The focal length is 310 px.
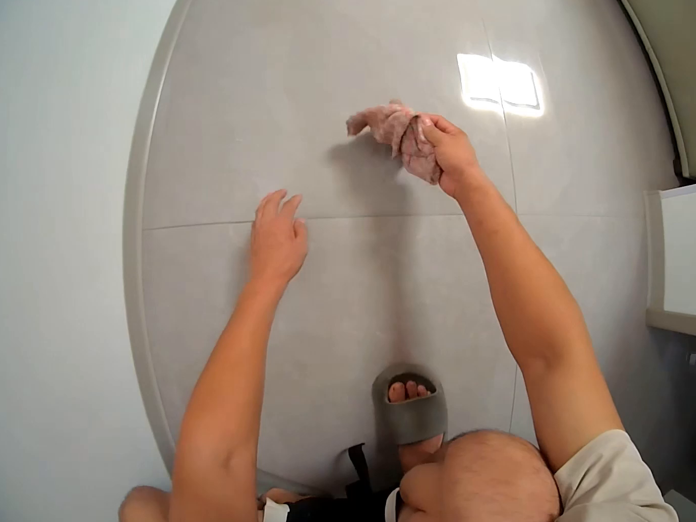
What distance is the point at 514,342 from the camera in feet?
1.052

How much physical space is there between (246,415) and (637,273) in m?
0.875

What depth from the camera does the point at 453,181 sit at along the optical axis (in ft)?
1.334

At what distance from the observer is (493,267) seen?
0.354 m

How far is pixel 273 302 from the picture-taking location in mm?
392

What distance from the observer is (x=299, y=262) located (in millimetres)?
453

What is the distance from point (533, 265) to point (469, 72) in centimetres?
48.0

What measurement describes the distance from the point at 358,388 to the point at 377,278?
0.715 ft

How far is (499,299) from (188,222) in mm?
574

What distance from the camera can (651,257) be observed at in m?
0.520

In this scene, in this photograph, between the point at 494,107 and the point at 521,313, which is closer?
the point at 521,313

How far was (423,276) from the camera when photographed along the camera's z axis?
21.24 inches

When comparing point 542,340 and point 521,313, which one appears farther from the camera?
point 521,313

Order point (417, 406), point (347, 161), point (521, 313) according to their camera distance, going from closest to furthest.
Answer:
point (521, 313) < point (417, 406) < point (347, 161)

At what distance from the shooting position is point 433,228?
53.6 centimetres

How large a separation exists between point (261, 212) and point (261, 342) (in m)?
0.203

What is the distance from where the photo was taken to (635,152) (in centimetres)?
55.7

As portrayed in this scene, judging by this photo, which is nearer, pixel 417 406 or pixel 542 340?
pixel 542 340

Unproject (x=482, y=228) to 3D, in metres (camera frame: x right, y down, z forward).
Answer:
(0.170, -0.041, 0.370)

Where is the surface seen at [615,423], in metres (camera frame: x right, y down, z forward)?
(0.246, 0.161, 0.182)

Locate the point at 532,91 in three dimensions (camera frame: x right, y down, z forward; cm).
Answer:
(41.9, -39.4, 55.1)

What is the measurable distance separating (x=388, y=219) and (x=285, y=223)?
0.616 ft

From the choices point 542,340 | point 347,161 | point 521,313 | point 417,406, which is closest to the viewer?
point 542,340
